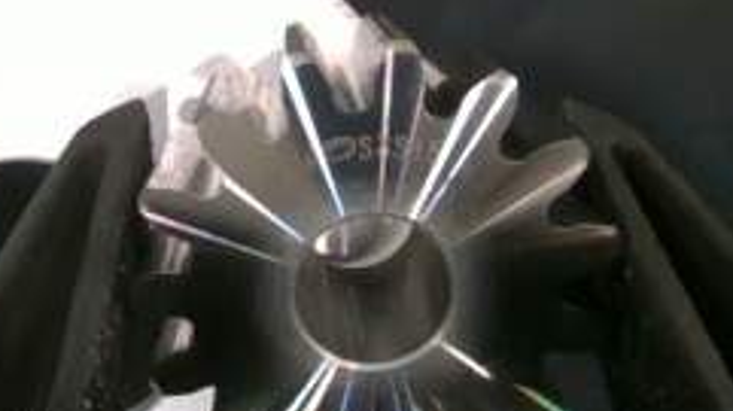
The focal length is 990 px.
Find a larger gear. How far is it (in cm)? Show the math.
Position in the image: (372, 257)
Edge pixels: (143, 194), (553, 337)
Span in the image = √((553 − 143)² + (337 − 194)²) = 434 px
Physical span ≈ 4.4 cm
Depth = focal length × physical span ÷ span in the image = 990 × 4.4 ÷ 434 = 10.0 cm
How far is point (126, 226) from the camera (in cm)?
9.9
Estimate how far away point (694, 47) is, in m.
0.154
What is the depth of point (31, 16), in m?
0.141
